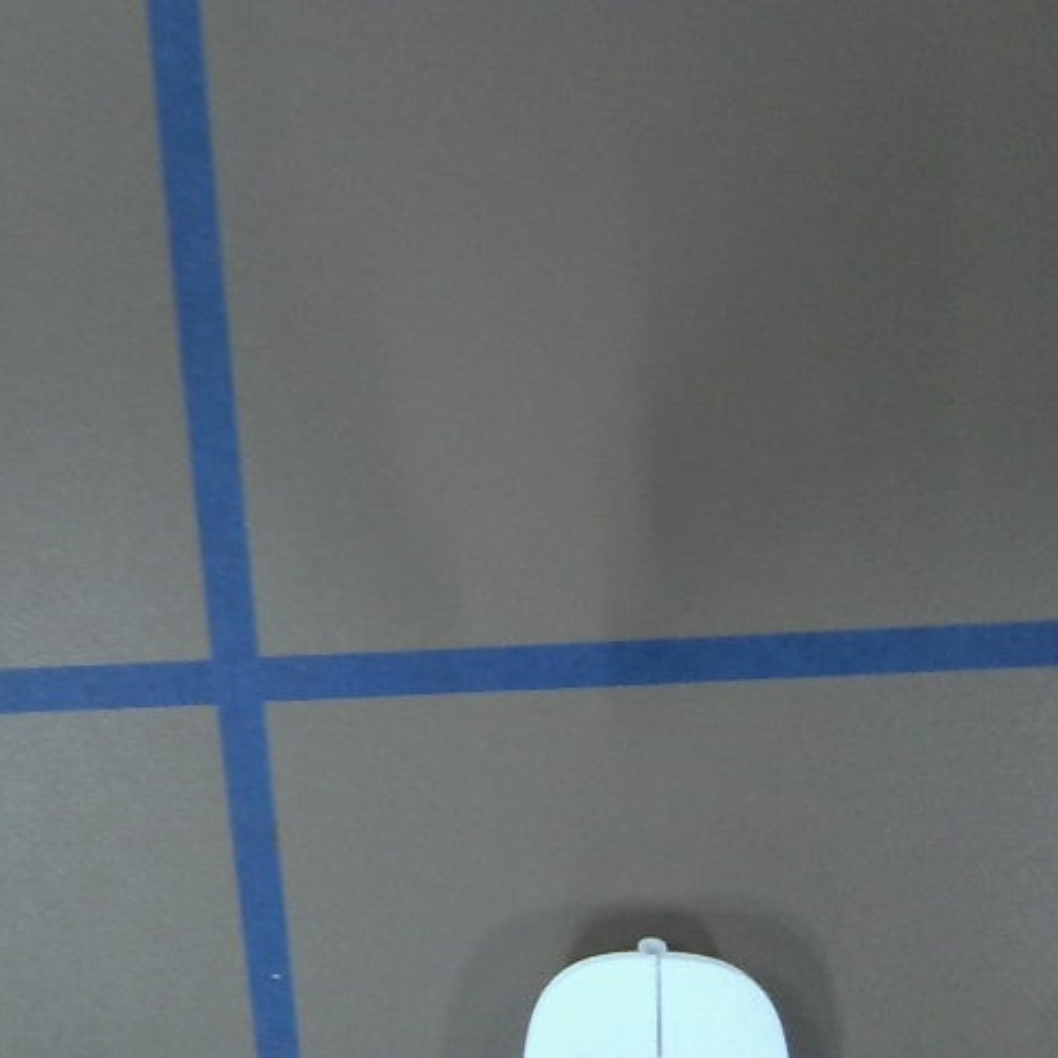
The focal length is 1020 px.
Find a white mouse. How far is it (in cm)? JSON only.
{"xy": [651, 1001], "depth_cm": 23.1}
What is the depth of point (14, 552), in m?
0.22
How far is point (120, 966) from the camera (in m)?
0.24
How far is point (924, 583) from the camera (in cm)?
22.3
